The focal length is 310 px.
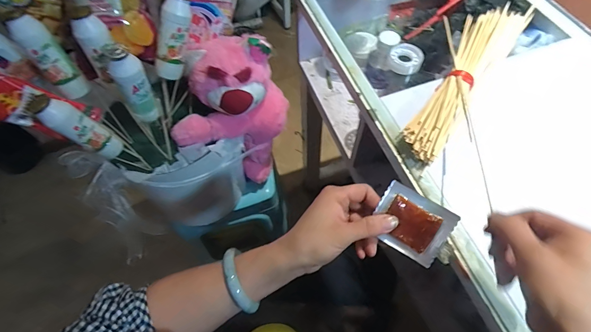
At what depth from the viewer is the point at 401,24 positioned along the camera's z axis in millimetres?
689

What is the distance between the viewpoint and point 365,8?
0.671 metres

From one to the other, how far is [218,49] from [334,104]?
0.279m

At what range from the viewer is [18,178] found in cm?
137.3

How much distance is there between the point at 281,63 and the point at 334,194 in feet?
4.445

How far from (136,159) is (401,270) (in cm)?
46.6

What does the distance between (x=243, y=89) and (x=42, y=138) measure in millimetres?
1098

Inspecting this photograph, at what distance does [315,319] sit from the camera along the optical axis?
1.503 feet

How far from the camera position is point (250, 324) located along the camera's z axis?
0.445 m

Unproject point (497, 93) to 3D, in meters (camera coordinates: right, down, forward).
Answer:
(0.325, -0.116, 0.503)

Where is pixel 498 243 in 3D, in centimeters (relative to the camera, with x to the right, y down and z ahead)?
(17.4, 6.6, 26.7)

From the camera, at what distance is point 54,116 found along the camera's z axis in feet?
1.265

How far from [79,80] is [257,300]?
1.263 feet

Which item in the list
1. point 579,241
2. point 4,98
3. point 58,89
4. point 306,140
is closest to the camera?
point 579,241

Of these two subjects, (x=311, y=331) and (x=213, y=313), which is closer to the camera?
(x=213, y=313)

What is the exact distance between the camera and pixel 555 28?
0.520m

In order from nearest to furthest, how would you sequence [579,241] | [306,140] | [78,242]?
[579,241] → [306,140] → [78,242]

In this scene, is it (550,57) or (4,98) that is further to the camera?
(550,57)

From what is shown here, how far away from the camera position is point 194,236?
2.459ft

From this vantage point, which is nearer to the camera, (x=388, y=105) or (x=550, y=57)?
(x=388, y=105)

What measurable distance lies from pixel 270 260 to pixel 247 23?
161.6 centimetres

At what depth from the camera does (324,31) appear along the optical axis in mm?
528

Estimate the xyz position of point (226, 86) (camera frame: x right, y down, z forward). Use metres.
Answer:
(-0.105, -0.121, 0.477)
